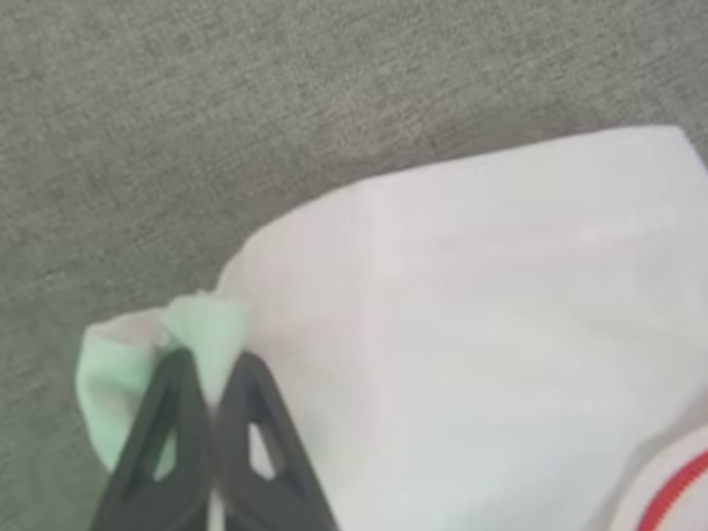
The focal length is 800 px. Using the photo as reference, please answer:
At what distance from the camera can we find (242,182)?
13.3cm

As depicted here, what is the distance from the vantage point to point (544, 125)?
145mm

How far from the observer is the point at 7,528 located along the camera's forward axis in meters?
0.12

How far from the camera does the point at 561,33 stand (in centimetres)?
14.6

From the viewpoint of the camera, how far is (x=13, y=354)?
123 mm

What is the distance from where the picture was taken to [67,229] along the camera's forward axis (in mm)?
126

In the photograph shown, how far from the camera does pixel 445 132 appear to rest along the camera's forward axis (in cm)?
14.1

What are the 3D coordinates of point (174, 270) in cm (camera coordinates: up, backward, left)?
(-0.1, -13.1, 3.0)

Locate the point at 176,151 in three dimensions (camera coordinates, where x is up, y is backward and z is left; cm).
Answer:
(1.9, -13.0, 3.0)

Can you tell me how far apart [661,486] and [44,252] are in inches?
4.44

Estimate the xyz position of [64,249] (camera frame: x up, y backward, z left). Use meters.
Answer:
(0.003, -0.126, 0.048)

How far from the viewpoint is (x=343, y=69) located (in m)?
0.14

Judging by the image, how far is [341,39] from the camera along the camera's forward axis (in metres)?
0.14

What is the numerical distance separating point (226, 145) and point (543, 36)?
59 mm
